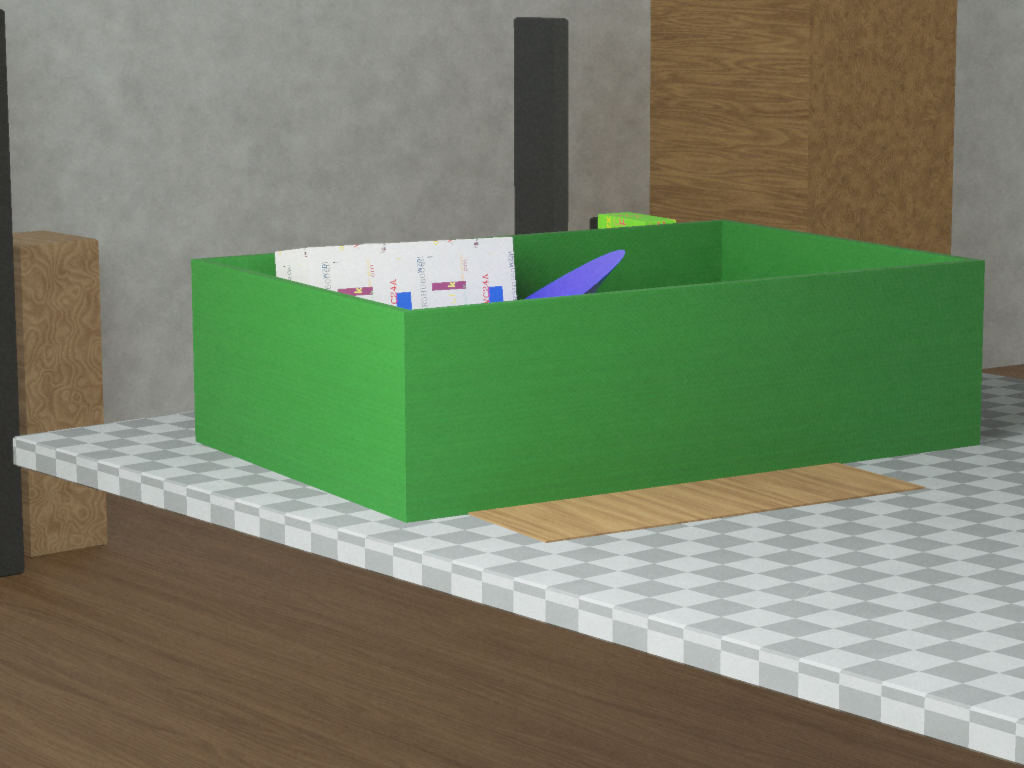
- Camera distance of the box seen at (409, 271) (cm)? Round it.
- 244cm.
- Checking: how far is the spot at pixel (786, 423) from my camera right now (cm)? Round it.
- 232cm.
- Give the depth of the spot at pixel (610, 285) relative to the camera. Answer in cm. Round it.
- 267cm.
